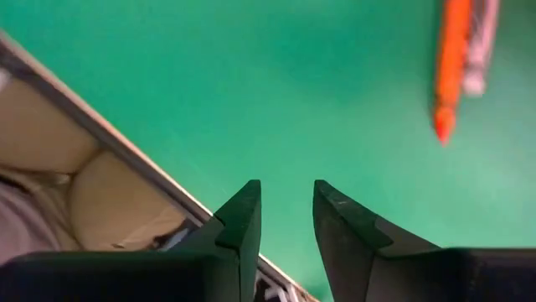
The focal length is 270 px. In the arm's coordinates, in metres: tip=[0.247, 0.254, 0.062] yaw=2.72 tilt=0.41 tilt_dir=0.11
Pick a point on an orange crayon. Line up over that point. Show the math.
Orange crayon: at (458, 12)
Going straight down, the gripper lands at: (320, 129)
Error right in the image ≈ 0.048 m
Error up in the image ≈ 0.063 m
Image right, in the arm's axes = (cos(yaw), sin(yaw)) = (cos(2.72), sin(2.72)) = (-0.912, 0.409)
Image up, in the arm's axes = (-sin(yaw), cos(yaw)) = (-0.409, -0.912)
Move = error right × image right + error up × image up = 0.048 × (-0.912, 0.409) + 0.063 × (-0.409, -0.912) = (-0.070, -0.038) m
Goal = tip + move = (0.247, 0.254) + (-0.070, -0.038) = (0.177, 0.216) m
Distance to move = √((-0.070)² + (-0.038)²) = 0.080 m
Already lined up (within 0.02 m)? 0.080 ≥ 0.02, so no
